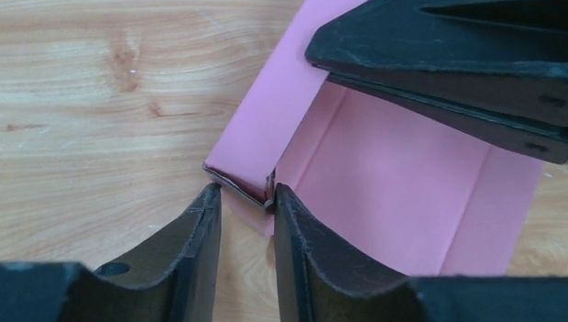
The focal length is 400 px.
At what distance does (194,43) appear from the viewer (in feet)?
0.722

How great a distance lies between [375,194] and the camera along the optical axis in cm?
20.9

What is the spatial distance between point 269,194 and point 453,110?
6.4 cm

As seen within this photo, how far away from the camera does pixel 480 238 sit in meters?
0.210

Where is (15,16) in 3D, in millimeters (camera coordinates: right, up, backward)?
(-152, 82, -206)

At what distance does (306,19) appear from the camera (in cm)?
14.3

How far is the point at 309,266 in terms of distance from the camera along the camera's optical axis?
0.078 metres

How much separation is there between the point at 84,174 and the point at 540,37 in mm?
195

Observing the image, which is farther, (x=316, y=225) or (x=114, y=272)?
(x=316, y=225)

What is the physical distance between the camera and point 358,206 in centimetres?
20.7

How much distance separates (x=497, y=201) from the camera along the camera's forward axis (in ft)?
0.706

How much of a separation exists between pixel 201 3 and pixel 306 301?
0.202 meters

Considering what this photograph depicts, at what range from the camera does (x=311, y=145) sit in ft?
0.695

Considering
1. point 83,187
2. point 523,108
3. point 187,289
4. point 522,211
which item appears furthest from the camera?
point 522,211

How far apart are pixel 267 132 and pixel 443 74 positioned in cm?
5.7

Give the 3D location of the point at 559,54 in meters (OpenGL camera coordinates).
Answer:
(0.066, 0.026, -0.099)

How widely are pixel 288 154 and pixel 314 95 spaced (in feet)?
0.261

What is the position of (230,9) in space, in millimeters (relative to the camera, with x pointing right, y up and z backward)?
(-32, 89, -228)

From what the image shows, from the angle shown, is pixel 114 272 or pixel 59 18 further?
pixel 59 18

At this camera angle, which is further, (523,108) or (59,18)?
(59,18)

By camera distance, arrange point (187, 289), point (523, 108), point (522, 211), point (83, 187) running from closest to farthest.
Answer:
point (187, 289) < point (523, 108) < point (83, 187) < point (522, 211)

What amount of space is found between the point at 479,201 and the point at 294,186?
0.096 metres

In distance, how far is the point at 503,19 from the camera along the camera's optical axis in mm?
107
